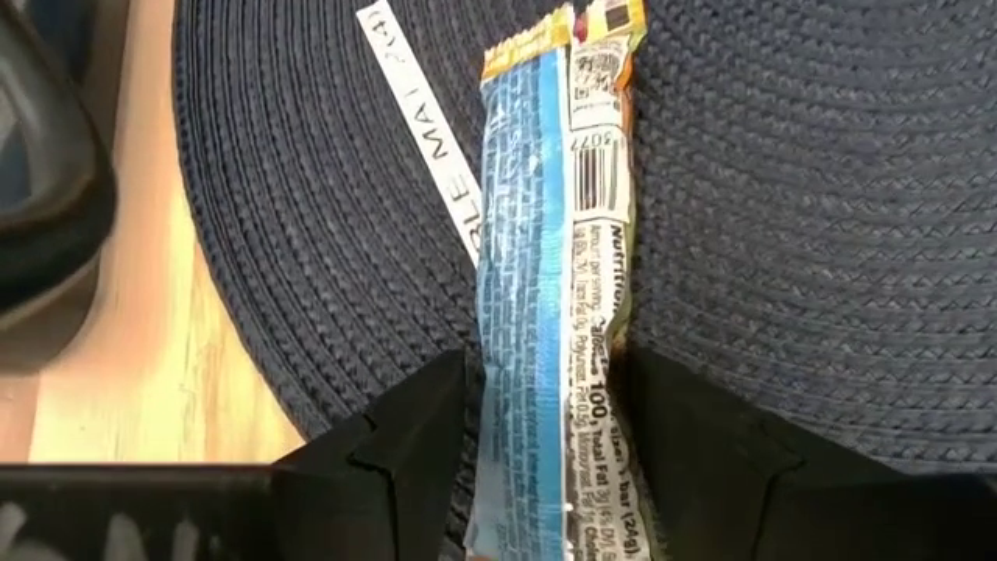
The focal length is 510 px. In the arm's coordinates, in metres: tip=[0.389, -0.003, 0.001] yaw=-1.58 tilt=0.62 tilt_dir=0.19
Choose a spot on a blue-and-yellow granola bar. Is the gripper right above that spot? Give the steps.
Blue-and-yellow granola bar: at (546, 267)
Where the gripper would land: (548, 374)
Error right in the image ≈ 0.000 m
Error up in the image ≈ 0.022 m
Image right, in the arm's axes = (cos(yaw), sin(yaw)) = (cos(-1.58), sin(-1.58)) = (-0.009, -1.000)
Image up, in the arm's axes = (-sin(yaw), cos(yaw)) = (1.000, -0.009)
Move = error right × image right + error up × image up = 0.000 × (-0.009, -1.000) + 0.022 × (1.000, -0.009) = (0.022, 0.000) m
Goal = tip + move = (0.389, -0.003) + (0.022, 0.000) = (0.411, -0.003) m
Distance to move = √(0.022² + 0.000²) = 0.022 m
Lined up (within 0.02 m)? 0.022 ≥ 0.02, so no
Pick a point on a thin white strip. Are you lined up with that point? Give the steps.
Thin white strip: at (430, 133)
Where the gripper would land: (548, 374)
Error right in the image ≈ -0.030 m
Error up in the image ≈ 0.062 m
Image right, in the arm's axes = (cos(yaw), sin(yaw)) = (cos(-1.58), sin(-1.58)) = (-0.009, -1.000)
Image up, in the arm's axes = (-sin(yaw), cos(yaw)) = (1.000, -0.009)
Move = error right × image right + error up × image up = -0.030 × (-0.009, -1.000) + 0.062 × (1.000, -0.009) = (0.062, 0.029) m
Goal = tip + move = (0.389, -0.003) + (0.062, 0.029) = (0.451, 0.026) m
Distance to move = √(0.062² + 0.029²) = 0.068 m
Lined up (within 0.02 m)? 0.068 ≥ 0.02, so no
